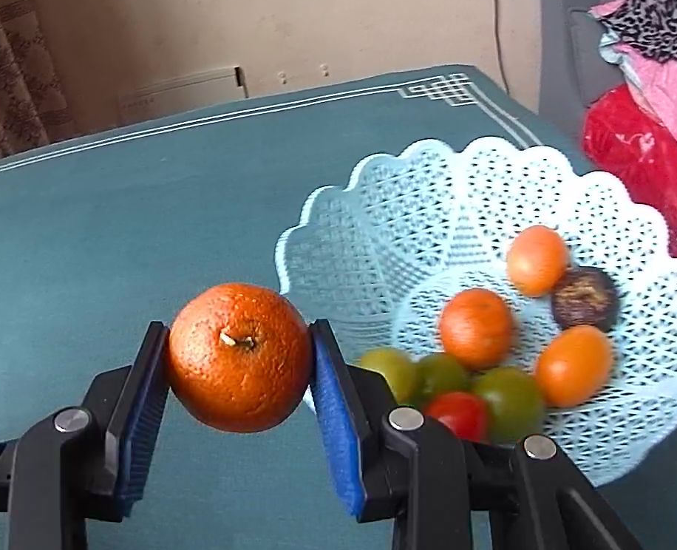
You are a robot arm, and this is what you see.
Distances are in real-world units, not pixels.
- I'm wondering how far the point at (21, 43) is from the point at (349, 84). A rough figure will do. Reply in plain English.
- The distance of the point at (349, 84) from the point at (21, 43) is about 1.15 meters.
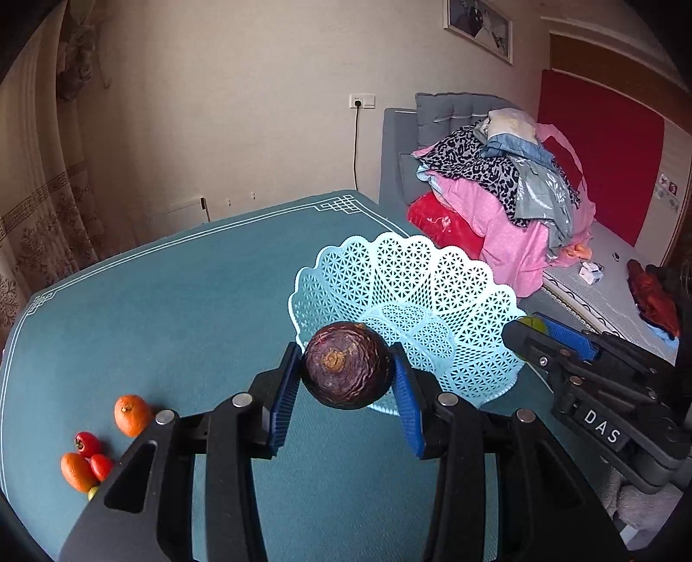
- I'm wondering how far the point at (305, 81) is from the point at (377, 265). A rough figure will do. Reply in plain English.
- The distance of the point at (377, 265) from the point at (305, 81) is about 1.34 meters.
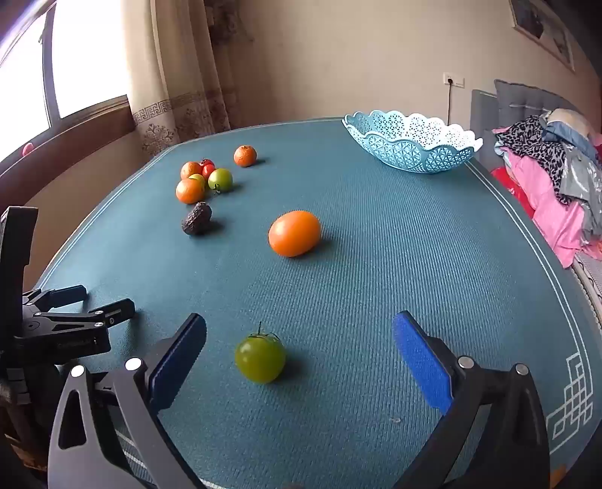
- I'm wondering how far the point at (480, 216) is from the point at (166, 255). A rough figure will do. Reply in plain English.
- The distance of the point at (166, 255) from the point at (480, 216) is about 0.35 meters.
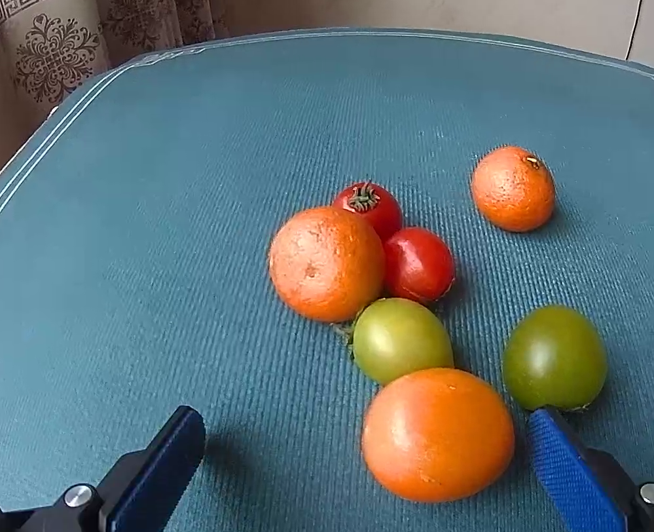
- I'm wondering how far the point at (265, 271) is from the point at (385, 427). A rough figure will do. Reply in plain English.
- The distance of the point at (385, 427) from the point at (265, 271) is about 0.09 meters.
